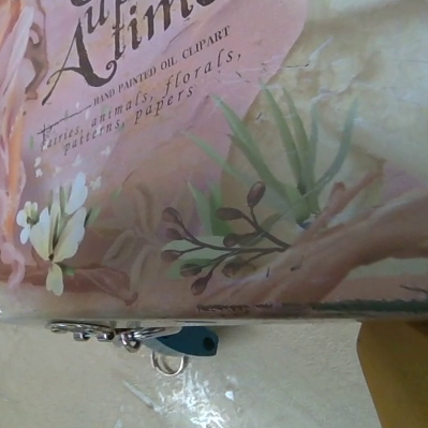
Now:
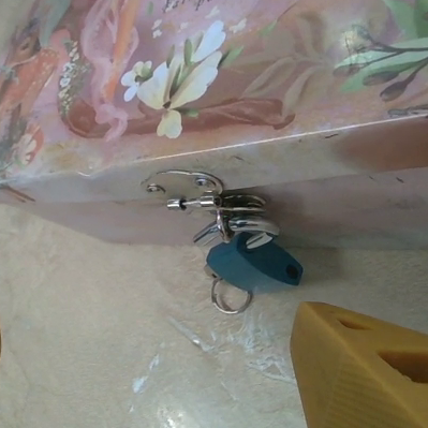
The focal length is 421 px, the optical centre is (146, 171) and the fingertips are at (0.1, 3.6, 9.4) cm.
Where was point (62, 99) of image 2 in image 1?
out of view
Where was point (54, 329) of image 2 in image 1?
[28, 400]
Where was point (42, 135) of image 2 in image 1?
out of view
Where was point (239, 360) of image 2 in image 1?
[185, 419]
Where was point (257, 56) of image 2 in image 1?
[110, 222]
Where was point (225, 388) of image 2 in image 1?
out of view
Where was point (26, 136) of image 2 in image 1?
out of view
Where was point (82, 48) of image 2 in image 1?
out of view
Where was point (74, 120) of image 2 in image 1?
out of view
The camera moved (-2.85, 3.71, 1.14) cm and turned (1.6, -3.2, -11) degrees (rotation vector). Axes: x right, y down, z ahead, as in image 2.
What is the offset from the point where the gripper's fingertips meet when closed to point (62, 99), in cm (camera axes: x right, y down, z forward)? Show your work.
Same point in image 1: out of view, so can't triangulate
Depth by eye ≈ 13.6 cm
Right of the camera = (x − centre x) × depth / focal length = (62 − 146) × 13.6 / 421 = -2.7 cm
Down from the camera = (y − centre y) × depth / focal length = (99 − 171) × 13.6 / 421 = -2.3 cm
Offset = (right, down, depth) − fingertips = (-2.7, -2.3, 13.6) − (0.1, 3.6, 9.4) = (-2.8, -5.9, 4.2) cm
Between the fingers? no
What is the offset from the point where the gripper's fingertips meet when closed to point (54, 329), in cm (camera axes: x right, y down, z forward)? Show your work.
Same point in image 1: (28, 400)
Lens distortion: small
Corrected for the turn = (28, 400) rotated by (-1.6, 3.2, 11) degrees = (9, 387)
Shift in y = 387 − 329 = 58 px
Pixels from centre = 387 − 171 = 216 px
Depth = (focal length × move down − pixels from centre × move ahead) / shift = (421 × 3.71 − 216 × 1.14) / 58 = (1561.91 − 246.24) / 58 = 1315.67 / 58 = 22.7 cm
Right of the camera = (x − centre x) × depth / focal length = (54 − 146) × 22.7 / 421 = -5.0 cm
Down from the camera = (y − centre y) × depth / focal length = (329 − 171) × 22.7 / 421 = 8.5 cm
Offset = (right, down, depth) − fingertips = (-5.0, 8.5, 22.7) − (0.1, 3.6, 9.4) = (-5.1, 4.9, 13.3) cm
Between the fingers? no
